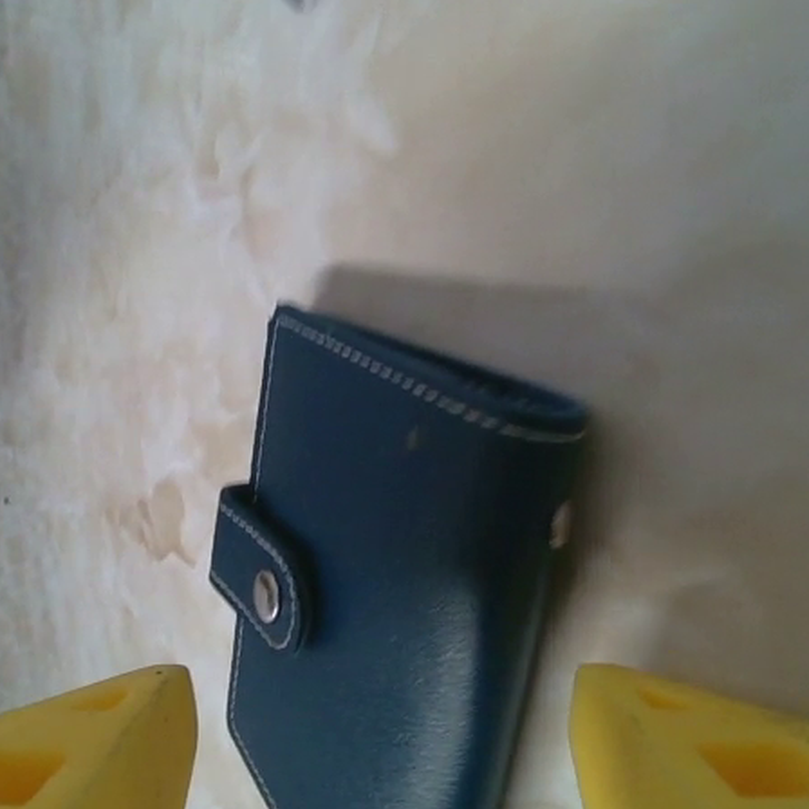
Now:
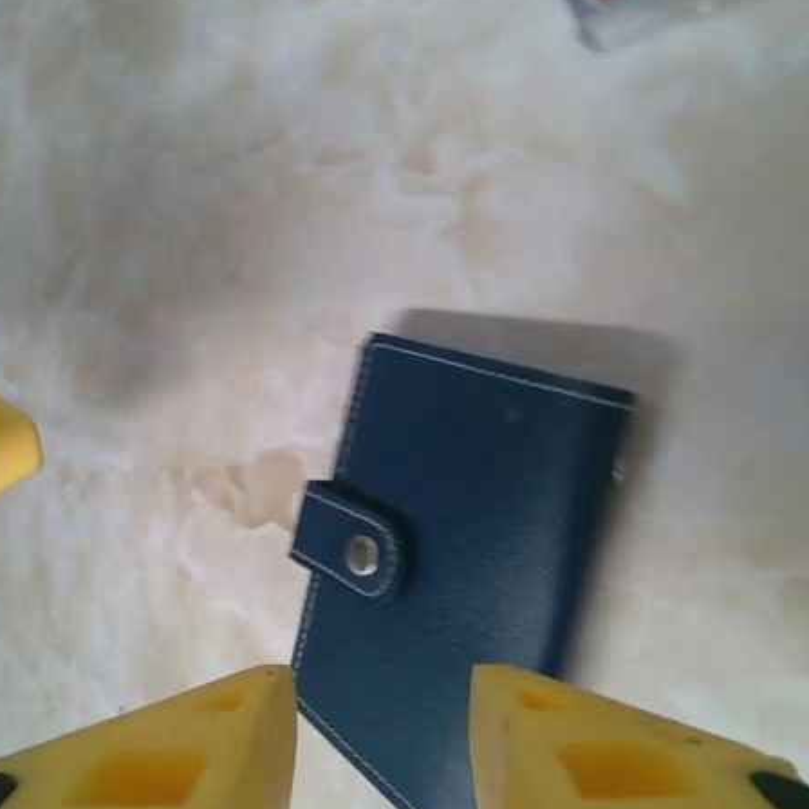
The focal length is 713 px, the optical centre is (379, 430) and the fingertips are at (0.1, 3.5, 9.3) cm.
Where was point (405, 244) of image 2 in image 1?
[211, 255]
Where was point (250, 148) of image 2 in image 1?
[106, 184]
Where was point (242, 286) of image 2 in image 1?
[122, 323]
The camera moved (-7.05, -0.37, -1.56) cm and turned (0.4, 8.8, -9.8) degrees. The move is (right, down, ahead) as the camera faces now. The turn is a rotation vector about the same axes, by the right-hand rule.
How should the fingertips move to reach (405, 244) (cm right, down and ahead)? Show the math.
Match in image 1: (211, 255)
Lens distortion: small
Corrected for the turn = (211, 255) rotated by (-0.4, -8.8, 9.8) degrees = (125, 215)
Parallax in x = 125 - 405 = -280 px
Pixels from centre = 125 - 379 = -254 px
Depth = (focal length · move right - pixels from centre · move ahead) / parallax = (713 · (-7.05) - (-254) · (-1.56)) / (-280) = (-5026.65 - 396.24) / (-280) = -5422.89 / (-280) = 19.4 cm
Right of the camera = (x - centre x) · depth / focal length = (405 - 379) · 19.4 / 713 = 0.7 cm
Down from the camera = (y - centre y) · depth / focal length = (244 - 430) · 19.4 / 713 = -5.1 cm
From the fingertips = (right, down, depth) - fingertips = (0.7, -5.1, 19.4) - (0.1, 3.5, 9.3) = (0.6, -8.6, 10.1) cm
Would the fingertips close on that exact spot? no
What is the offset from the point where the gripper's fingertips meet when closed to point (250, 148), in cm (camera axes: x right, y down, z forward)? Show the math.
Match in image 1: (106, 184)
Lens distortion: small
Corrected for the turn = (106, 184) rotated by (-0.4, -8.8, 9.8) degrees = (23, 117)
Parallax in x = 23 - 250 = -227 px
Pixels from centre = 23 - 379 = -356 px
Depth = (focal length · move right - pixels from centre · move ahead) / parallax = (713 · (-7.05) - (-356) · (-1.56)) / (-227) = (-5026.65 - 555.36) / (-227) = -5582.01 / (-227) = 24.6 cm
Right of the camera = (x - centre x) · depth / focal length = (250 - 379) · 24.6 / 713 = -4.5 cm
Down from the camera = (y - centre y) · depth / focal length = (148 - 430) · 24.6 / 713 = -9.7 cm
From the fingertips = (right, down, depth) - fingertips = (-4.5, -9.7, 24.6) - (0.1, 3.5, 9.3) = (-4.6, -13.2, 15.3) cm
Would the fingertips close on that exact spot? no
